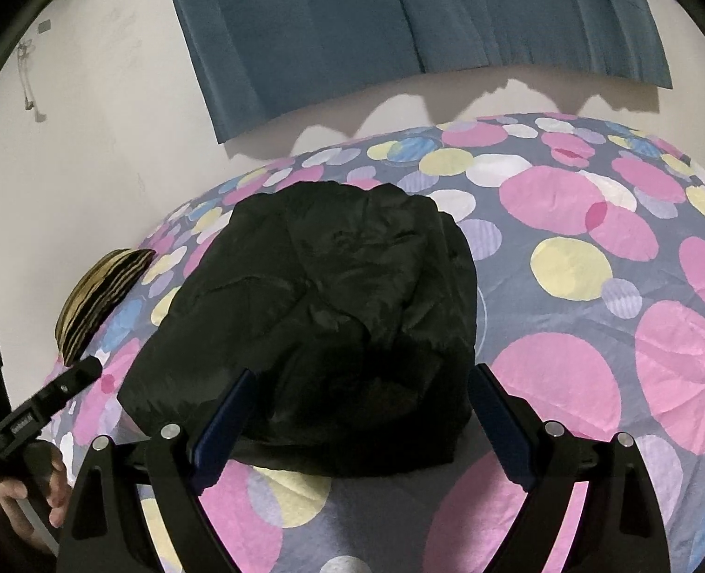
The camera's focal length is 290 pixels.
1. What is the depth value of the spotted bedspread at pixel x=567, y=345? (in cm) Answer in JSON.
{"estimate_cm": 17.5}
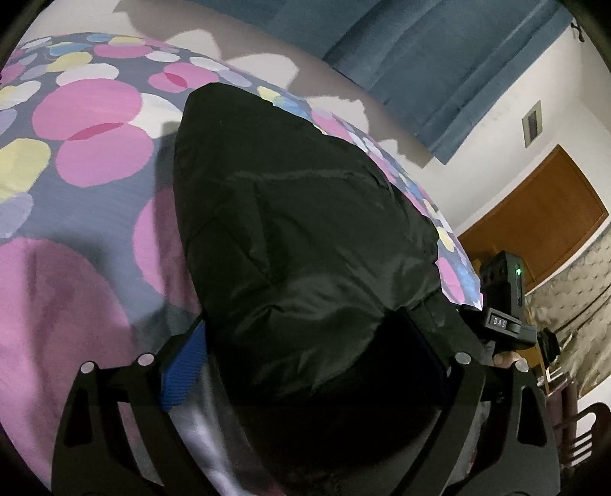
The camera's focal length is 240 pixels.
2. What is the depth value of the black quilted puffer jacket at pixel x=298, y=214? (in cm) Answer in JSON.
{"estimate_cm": 12.1}
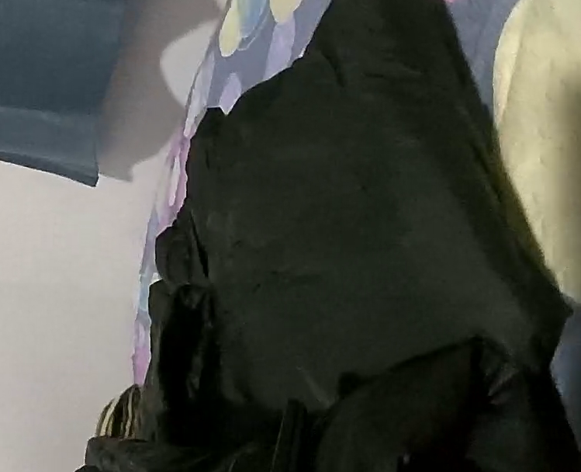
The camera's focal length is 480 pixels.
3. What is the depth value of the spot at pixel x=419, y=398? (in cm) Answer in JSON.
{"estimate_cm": 9.4}
